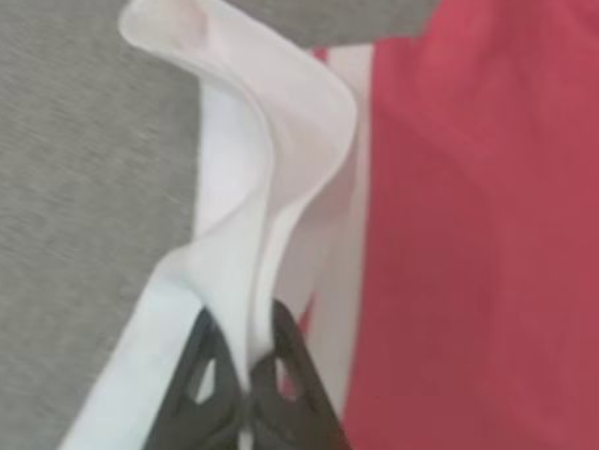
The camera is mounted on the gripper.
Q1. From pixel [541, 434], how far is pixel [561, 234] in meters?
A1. 0.038

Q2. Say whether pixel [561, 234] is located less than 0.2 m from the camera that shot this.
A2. Yes.

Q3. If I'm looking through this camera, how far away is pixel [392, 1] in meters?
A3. 0.167

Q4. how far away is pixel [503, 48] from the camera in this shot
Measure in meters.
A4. 0.134

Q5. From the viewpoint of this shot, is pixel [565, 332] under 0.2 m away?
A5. Yes.

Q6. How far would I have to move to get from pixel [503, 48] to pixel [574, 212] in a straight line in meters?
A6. 0.036

